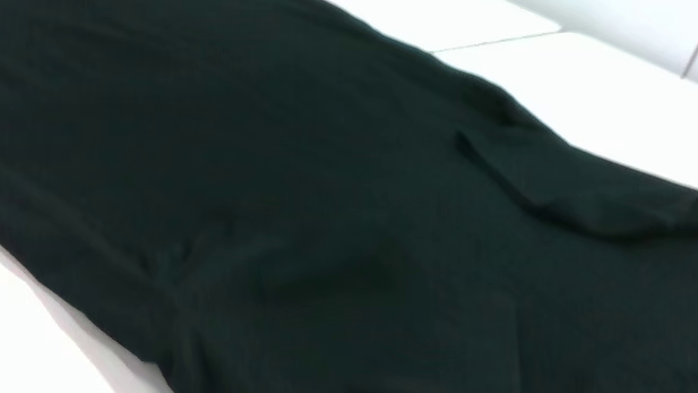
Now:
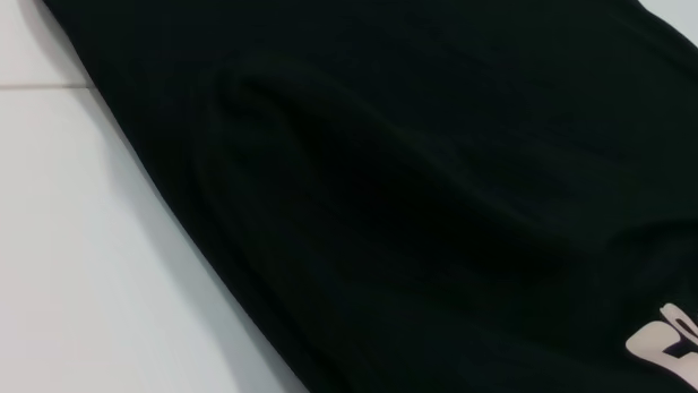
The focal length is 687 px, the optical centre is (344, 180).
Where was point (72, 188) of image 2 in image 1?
out of view
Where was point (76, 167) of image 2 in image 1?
out of view
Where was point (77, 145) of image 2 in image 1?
out of view
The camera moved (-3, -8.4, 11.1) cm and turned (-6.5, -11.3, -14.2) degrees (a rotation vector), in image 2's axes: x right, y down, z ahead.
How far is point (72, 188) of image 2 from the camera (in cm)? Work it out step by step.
Same point in image 1: out of view, so can't triangulate
Depth by eye ≈ 26.6 cm
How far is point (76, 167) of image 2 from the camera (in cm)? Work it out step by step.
Same point in image 1: out of view, so can't triangulate
Depth by eye ≈ 27.5 cm
